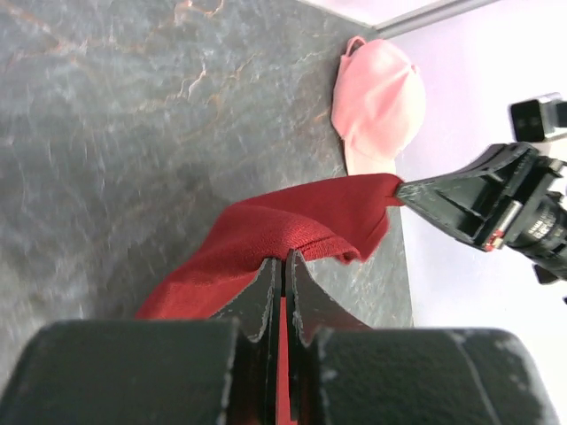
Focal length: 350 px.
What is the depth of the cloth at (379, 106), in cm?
54.0
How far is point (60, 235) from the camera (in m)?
0.242
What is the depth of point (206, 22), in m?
0.349
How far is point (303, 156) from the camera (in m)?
0.479
